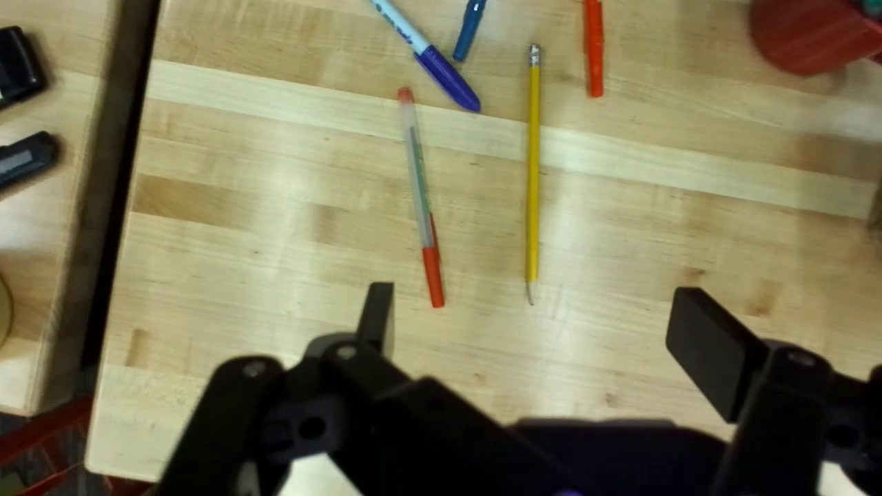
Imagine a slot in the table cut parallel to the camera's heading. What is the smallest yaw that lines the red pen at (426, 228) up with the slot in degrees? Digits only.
6
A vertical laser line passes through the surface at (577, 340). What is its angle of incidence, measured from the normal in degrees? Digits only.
0
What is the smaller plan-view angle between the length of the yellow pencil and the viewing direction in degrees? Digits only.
4
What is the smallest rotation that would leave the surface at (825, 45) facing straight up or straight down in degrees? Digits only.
88
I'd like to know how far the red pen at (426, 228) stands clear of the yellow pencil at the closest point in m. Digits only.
0.058
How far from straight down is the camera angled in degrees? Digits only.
2
